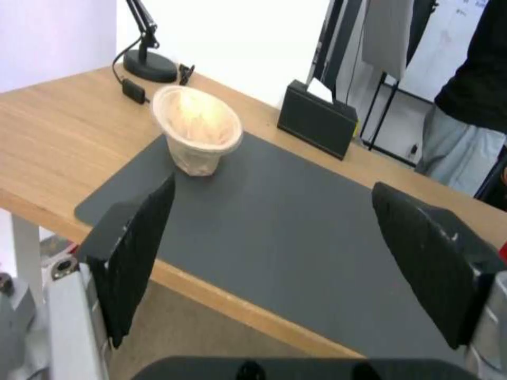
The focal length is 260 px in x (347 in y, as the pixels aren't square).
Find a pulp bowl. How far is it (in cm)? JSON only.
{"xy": [197, 128], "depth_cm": 48.6}
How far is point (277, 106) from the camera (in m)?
0.846
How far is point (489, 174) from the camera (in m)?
1.243
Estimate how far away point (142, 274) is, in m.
0.098
